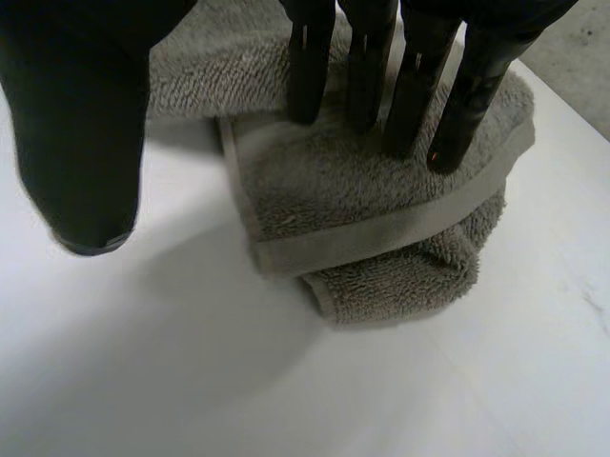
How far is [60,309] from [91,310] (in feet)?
0.034

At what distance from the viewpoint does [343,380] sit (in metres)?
0.169

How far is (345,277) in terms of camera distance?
0.185 m

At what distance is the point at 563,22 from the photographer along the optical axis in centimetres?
53.4

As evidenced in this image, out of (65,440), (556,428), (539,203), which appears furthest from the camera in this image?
(539,203)

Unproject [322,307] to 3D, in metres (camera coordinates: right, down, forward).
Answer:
(0.010, 0.040, 0.181)

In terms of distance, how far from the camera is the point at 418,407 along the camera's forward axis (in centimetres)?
17.9

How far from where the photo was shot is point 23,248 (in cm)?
14.7

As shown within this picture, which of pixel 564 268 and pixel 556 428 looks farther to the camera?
pixel 564 268

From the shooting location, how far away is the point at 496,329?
226mm

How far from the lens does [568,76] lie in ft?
1.815

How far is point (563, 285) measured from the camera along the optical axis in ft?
0.926

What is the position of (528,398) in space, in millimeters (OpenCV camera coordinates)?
(127, 97, 208)

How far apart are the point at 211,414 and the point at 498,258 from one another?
0.723 feet

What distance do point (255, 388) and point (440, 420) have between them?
94 mm

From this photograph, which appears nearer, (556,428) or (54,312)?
(54,312)

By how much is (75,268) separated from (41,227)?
24 mm

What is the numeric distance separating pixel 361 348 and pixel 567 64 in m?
0.597

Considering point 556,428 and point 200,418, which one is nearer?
point 200,418

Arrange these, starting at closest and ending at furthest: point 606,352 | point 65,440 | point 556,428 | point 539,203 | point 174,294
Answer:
point 65,440 → point 174,294 → point 556,428 → point 606,352 → point 539,203

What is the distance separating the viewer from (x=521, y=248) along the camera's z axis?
28.6 centimetres

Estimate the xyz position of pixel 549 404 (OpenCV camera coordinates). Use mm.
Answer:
(142, 102, 212)

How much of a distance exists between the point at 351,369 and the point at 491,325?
0.349ft
